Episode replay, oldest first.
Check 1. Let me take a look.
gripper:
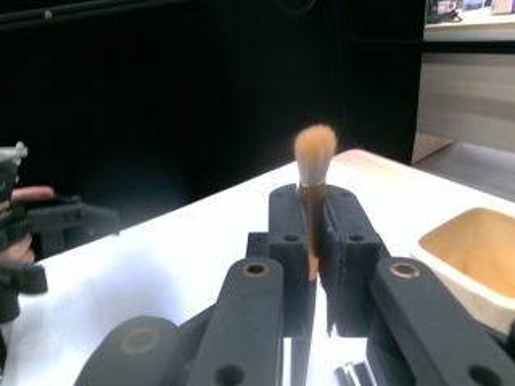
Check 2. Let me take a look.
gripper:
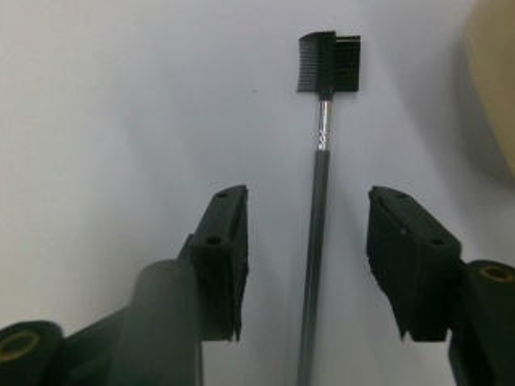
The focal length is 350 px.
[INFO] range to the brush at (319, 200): 14.2 cm
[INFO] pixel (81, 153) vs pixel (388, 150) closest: pixel (388, 150)
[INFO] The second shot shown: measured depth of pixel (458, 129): 13.5 cm
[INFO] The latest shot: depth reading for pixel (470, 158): 13.4 cm
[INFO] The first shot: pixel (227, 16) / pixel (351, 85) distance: 57.4 cm
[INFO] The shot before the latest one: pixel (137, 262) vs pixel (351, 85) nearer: pixel (137, 262)
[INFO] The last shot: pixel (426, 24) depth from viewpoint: 13.7 cm
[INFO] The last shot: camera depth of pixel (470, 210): 13.4 cm
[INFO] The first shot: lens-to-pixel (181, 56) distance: 118.3 cm
